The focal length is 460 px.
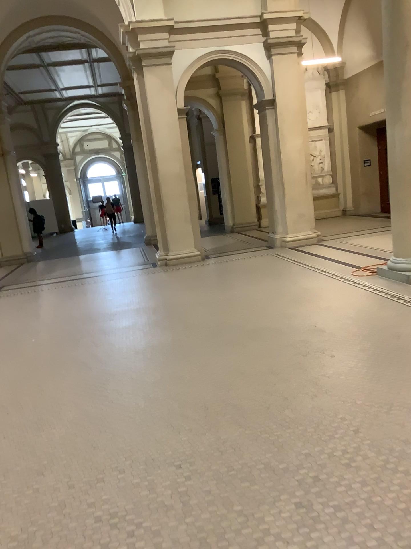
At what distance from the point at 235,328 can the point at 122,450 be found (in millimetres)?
2240

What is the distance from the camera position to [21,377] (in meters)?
4.14

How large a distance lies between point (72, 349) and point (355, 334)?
9.19ft

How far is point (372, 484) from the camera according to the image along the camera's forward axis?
2.23m

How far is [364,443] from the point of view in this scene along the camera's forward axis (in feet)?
8.40

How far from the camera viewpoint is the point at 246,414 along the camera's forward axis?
9.91 ft

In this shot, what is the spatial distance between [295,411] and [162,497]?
3.52 feet

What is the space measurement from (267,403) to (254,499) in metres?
0.96

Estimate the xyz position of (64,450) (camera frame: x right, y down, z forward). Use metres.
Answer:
(-0.88, 1.14, 2.86)

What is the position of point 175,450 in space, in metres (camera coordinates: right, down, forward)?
(-0.17, 1.08, 2.70)

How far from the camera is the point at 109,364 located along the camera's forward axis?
420 centimetres

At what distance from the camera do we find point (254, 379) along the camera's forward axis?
353 cm

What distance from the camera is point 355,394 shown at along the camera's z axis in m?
3.11

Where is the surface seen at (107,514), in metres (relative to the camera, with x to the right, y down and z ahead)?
(-0.48, 1.20, 2.23)

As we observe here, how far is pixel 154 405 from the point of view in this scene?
3299 millimetres

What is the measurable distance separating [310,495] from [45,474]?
1.51 meters

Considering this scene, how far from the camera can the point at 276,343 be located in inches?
167
